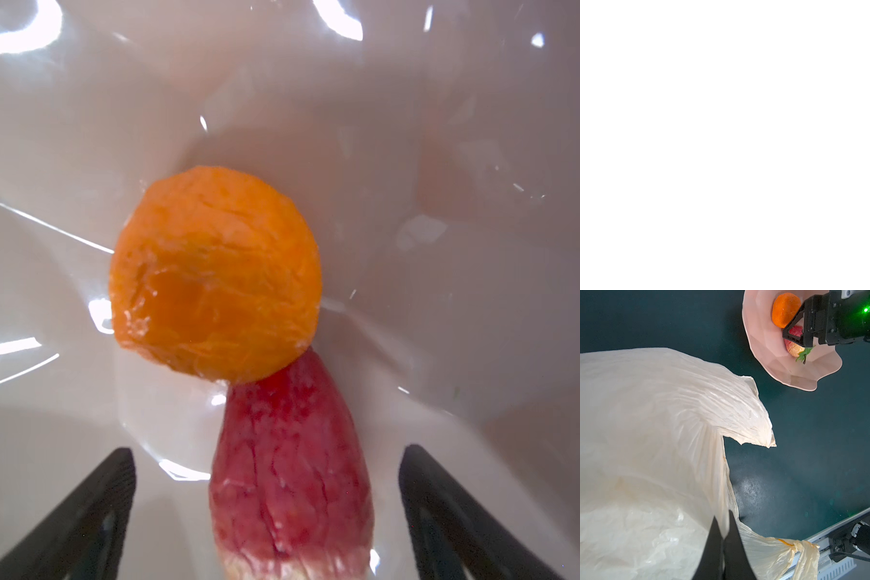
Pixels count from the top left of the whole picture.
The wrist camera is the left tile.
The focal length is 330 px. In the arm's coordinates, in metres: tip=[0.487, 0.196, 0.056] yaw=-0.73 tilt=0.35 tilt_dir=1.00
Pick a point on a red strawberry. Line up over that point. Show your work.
Red strawberry: pixel (289, 477)
Going straight down, the gripper lands at: (258, 466)
Error right in the image ≈ 0.009 m
Error up in the image ≈ 0.001 m
Image right, in the arm's axes = (cos(yaw), sin(yaw)) = (cos(-0.73), sin(-0.73)) = (0.745, -0.667)
Image up, in the arm's axes = (-sin(yaw), cos(yaw)) = (0.667, 0.745)
Move = error right × image right + error up × image up = 0.009 × (0.745, -0.667) + 0.001 × (0.667, 0.745) = (0.007, -0.005) m
Goal = tip + move = (0.487, 0.196) + (0.007, -0.005) = (0.494, 0.191) m
Length of the move = √(0.007² + (-0.005)²) = 0.009 m
Lined up before the move (within 0.02 m)? 0.009 < 0.02, so yes
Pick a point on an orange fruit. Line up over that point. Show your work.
Orange fruit: pixel (214, 276)
Going straight down, the gripper lands at: (258, 466)
Error right in the image ≈ -0.010 m
Error up in the image ≈ 0.053 m
Image right, in the arm's axes = (cos(yaw), sin(yaw)) = (cos(-0.73), sin(-0.73)) = (0.745, -0.667)
Image up, in the arm's axes = (-sin(yaw), cos(yaw)) = (0.667, 0.745)
Move = error right × image right + error up × image up = -0.010 × (0.745, -0.667) + 0.053 × (0.667, 0.745) = (0.028, 0.046) m
Goal = tip + move = (0.487, 0.196) + (0.028, 0.046) = (0.515, 0.242) m
Length of the move = √(0.028² + 0.046²) = 0.054 m
Lined up before the move (within 0.02 m)? 0.054 ≥ 0.02, so no
